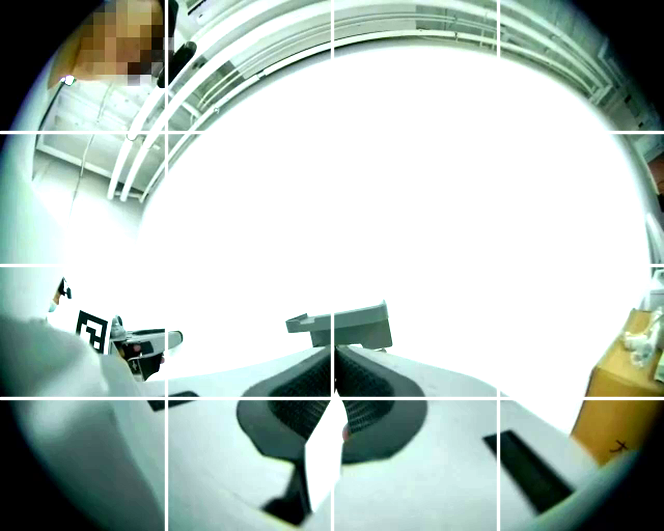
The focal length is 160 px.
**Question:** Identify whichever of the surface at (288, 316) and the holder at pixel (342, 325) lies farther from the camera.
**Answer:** The surface at (288, 316).

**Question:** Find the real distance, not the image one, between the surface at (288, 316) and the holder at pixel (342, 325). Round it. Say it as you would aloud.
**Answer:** Eighteen centimetres.

